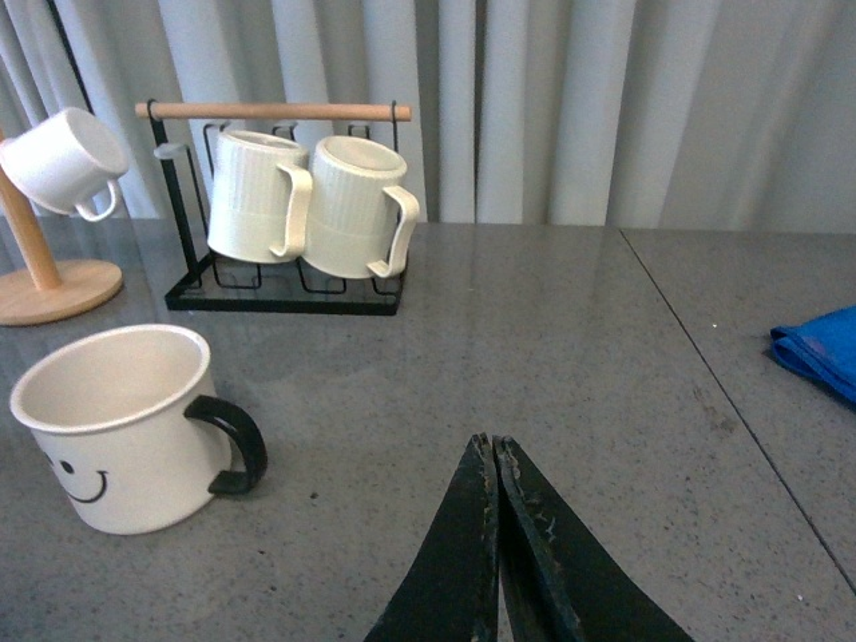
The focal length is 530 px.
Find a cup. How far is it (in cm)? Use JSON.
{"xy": [118, 428], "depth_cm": 25.2}
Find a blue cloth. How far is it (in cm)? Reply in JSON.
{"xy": [819, 351], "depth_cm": 41.5}
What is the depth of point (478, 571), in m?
0.063
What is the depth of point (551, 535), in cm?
7.1
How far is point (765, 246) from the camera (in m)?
0.647
